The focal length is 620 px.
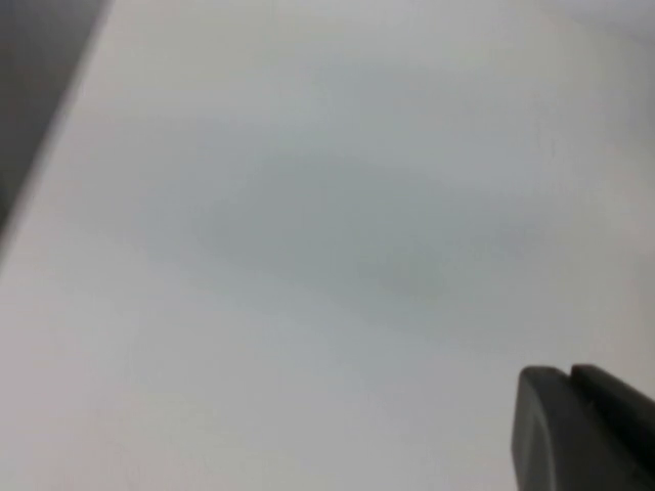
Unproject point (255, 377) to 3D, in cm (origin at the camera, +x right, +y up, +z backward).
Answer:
(-3.1, -5.6, -27.9)

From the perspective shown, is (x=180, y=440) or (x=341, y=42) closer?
(x=180, y=440)

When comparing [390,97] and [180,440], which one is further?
[390,97]

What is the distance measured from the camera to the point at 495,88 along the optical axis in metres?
0.430

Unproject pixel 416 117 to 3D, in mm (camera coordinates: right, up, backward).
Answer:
(59, 87, -393)

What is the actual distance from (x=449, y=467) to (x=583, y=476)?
8.86 inches

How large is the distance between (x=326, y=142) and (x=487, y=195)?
0.104 m

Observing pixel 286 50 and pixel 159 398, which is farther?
pixel 286 50

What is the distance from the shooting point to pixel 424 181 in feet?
1.208

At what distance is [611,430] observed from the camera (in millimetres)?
89

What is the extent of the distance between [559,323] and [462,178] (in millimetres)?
102

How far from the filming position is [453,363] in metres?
0.315

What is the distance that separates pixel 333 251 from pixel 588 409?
23.6 centimetres

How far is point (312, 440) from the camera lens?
274mm

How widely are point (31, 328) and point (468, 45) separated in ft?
1.112

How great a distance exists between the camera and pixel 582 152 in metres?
0.423

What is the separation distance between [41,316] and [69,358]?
0.023 metres

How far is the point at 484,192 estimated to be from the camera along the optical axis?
1.243 feet

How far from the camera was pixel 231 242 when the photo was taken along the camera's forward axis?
309 millimetres

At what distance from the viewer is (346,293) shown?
1.034 feet

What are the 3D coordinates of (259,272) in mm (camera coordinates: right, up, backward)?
(-32, -9, -306)
